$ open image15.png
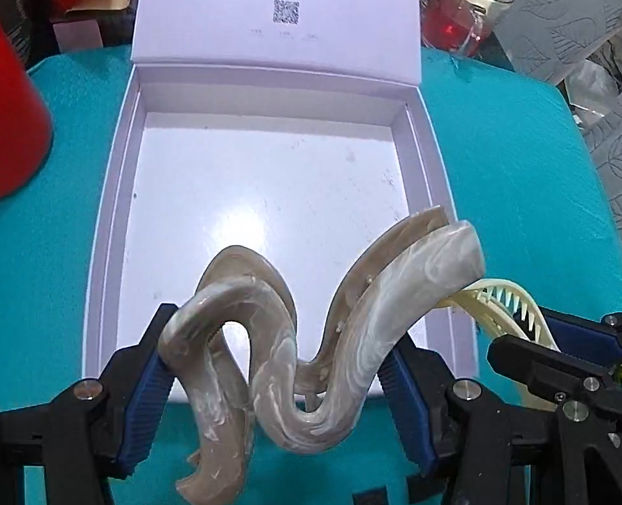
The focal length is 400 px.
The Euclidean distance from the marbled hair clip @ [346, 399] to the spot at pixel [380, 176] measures 0.242 metres.
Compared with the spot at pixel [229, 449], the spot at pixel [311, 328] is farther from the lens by 0.153 metres.
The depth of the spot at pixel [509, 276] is 0.312 metres.
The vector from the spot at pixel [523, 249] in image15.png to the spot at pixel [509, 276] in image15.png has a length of 0.036 metres.
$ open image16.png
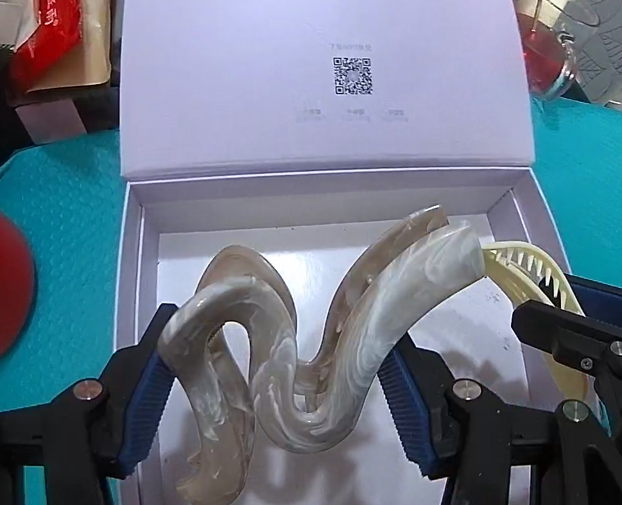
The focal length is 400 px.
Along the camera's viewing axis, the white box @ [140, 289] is 0.176 metres out.
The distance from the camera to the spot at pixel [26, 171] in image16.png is 0.212 metres.
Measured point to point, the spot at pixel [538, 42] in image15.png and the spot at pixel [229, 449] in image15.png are 0.786 metres apart.
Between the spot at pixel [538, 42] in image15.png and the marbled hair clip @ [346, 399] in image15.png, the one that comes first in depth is the marbled hair clip @ [346, 399] in image15.png.
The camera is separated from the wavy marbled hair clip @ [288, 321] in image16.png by 0.101 metres.
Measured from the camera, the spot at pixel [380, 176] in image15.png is 0.313 metres away.
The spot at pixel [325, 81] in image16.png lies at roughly 0.172 metres from the camera.
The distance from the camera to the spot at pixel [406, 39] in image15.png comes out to 0.275 metres.
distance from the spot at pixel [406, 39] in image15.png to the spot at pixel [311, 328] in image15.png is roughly 0.232 metres
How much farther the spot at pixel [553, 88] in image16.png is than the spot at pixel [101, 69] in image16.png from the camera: 0.075 metres.
